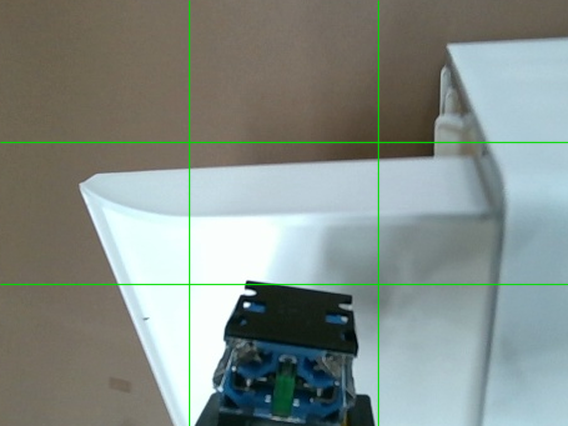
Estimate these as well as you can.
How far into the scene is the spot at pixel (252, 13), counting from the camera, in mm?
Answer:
411 mm
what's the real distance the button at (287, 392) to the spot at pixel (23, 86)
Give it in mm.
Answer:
470 mm
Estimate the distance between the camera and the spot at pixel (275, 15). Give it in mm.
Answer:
408 mm
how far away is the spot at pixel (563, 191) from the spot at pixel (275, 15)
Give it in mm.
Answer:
315 mm
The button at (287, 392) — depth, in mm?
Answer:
122 mm
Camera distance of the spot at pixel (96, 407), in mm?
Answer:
696 mm
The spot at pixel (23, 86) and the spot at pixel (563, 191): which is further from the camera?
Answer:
The spot at pixel (23, 86)
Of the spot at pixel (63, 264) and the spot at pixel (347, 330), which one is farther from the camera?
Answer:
The spot at pixel (63, 264)
